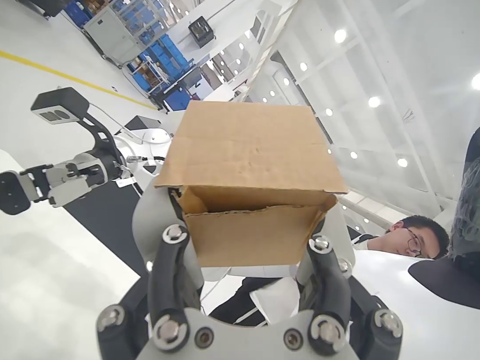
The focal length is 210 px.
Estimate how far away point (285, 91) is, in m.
7.05
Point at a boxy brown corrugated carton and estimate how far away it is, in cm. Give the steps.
Pixel: (256, 174)
Endpoints: (155, 182), (346, 188)
Span in the image = √((346 − 155)² + (188 − 182)²) = 191 px
Physical span ≈ 8.7 cm
Depth = focal length × physical span ÷ span in the image = 210 × 8.7 ÷ 191 = 9.6 cm
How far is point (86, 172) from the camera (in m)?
0.29
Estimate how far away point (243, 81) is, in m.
7.24
